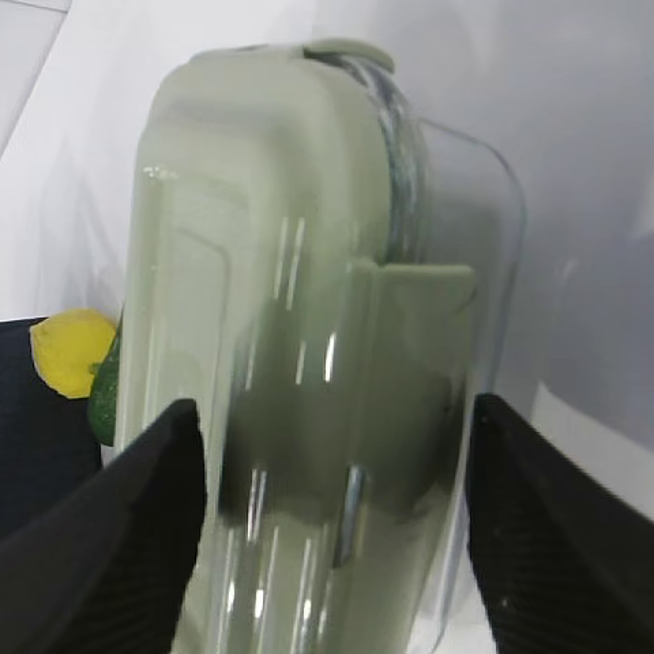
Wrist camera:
<question>Which way, and how far, should the hand shift sideways to be centered on the box at column 293, row 247?</question>
<answer>left 6mm</answer>
<question>Please estimate the fingertips' distance from the lemon at column 72, row 352.</question>
<answer>291mm</answer>
<question>My hand camera: how far up or down to the box at column 293, row 247 from my aim?</question>
<answer>up 39mm</answer>
